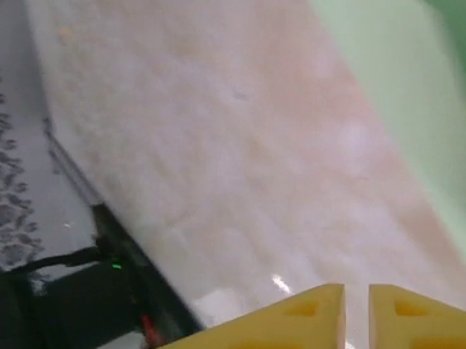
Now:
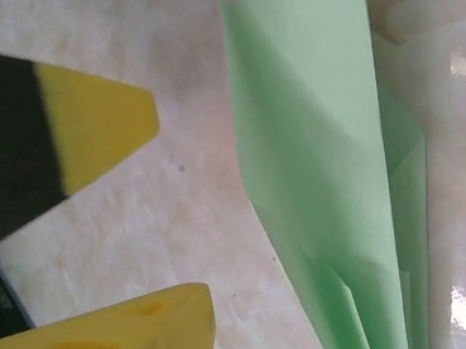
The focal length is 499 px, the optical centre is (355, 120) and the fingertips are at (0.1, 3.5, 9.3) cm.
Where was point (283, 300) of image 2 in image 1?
[383, 225]
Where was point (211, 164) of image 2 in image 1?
[270, 83]
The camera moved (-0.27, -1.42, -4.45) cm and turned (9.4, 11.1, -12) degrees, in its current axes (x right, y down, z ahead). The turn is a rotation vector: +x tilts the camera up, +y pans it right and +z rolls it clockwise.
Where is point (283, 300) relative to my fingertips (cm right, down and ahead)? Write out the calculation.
Match in image 1: (383, 225)
Lens distortion: small
With the camera's turn undone = (383, 225) rotated by (-9.4, -11.1, 12) degrees = (252, 309)
Disparity in x = 252 − 283 = -31 px
Pixels from centre = 252 − 355 = -103 px
Depth = (focal length × move right − pixels from centre × move ahead) ÷ disparity = (499 × (-0.27) − (-103) × (-4.45)) ÷ (-31) = (-134.73 − 458.35) ÷ (-31) = -593.08 ÷ (-31) = 19.1 cm
Right of the camera = (x − centre x) × depth ÷ focal length = (283 − 355) × 19.1 ÷ 499 = -2.8 cm
Down from the camera = (y − centre y) × depth ÷ focal length = (300 − 120) × 19.1 ÷ 499 = 6.9 cm
Offset = (right, down, depth) − fingertips = (-2.8, 6.9, 19.1) − (0.1, 3.5, 9.3) = (-2.9, 3.4, 9.8) cm
If I closed now, would that point be between the fingertips? no
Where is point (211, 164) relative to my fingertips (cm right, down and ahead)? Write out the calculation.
Match in image 1: (270, 83)
Lens distortion: small
With the camera's turn undone = (270, 83) rotated by (-9.4, -11.1, 12) degrees = (168, 137)
Disparity in x = 168 − 211 = -43 px
Pixels from centre = 168 − 355 = -187 px
Depth = (focal length × move right − pixels from centre × move ahead) ÷ disparity = (499 × (-0.27) − (-187) × (-4.45)) ÷ (-43) = (-134.73 − 832.15) ÷ (-43) = -966.88 ÷ (-43) = 22.5 cm
Right of the camera = (x − centre x) × depth ÷ focal length = (211 − 355) × 22.5 ÷ 499 = -6.5 cm
Down from the camera = (y − centre y) × depth ÷ focal length = (164 − 120) × 22.5 ÷ 499 = 2.0 cm
Offset = (right, down, depth) − fingertips = (-6.5, 2.0, 22.5) − (0.1, 3.5, 9.3) = (-6.6, -1.5, 13.2) cm
If I closed now, would that point be between the fingertips? no
